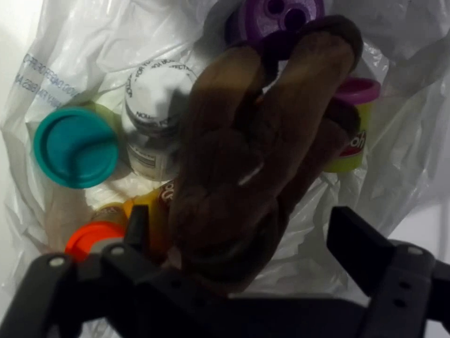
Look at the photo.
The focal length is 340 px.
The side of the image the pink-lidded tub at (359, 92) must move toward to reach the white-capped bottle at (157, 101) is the left.
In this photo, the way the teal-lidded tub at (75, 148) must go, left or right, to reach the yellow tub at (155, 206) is right.
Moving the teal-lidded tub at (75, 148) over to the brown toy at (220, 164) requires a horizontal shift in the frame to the right.
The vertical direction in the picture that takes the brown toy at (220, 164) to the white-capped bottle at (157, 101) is up.
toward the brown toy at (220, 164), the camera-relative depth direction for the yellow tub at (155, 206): closer
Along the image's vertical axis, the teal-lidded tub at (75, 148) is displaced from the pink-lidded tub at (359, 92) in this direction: down.
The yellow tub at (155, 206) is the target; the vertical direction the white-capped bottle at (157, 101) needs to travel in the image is down.
